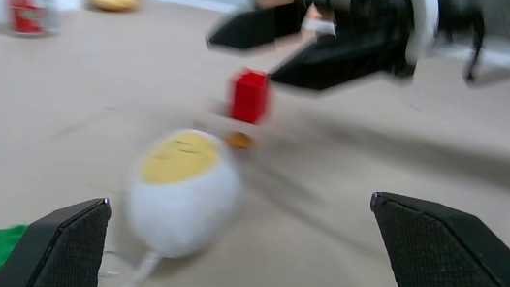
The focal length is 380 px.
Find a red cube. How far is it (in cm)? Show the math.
Location: (250, 101)
Edge pixels: (246, 121), (254, 70)
Size in the image = √((254 - 246)² + (121 - 70)²) = 52 px
Physical size ≈ 4.6 cm
Depth = focal length · physical size / size in the image = 380 · 4.6 / 52 = 33.6 cm
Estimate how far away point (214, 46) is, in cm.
24.8
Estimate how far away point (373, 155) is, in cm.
31.8
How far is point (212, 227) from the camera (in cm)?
20.1
